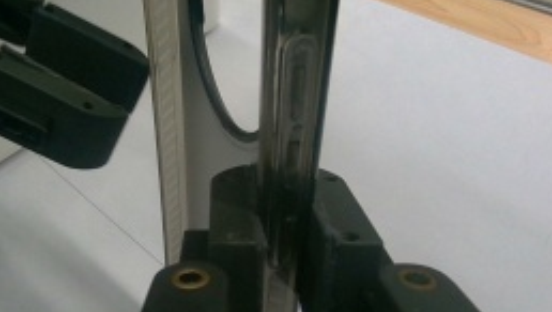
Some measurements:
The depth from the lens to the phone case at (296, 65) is 76mm.
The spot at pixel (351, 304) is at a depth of 79mm.
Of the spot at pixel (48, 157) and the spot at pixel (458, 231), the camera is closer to the spot at pixel (48, 157).
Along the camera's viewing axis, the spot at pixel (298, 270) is 93mm out.
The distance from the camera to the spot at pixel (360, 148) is 310mm.
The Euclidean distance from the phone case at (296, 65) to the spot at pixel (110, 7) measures 259mm.
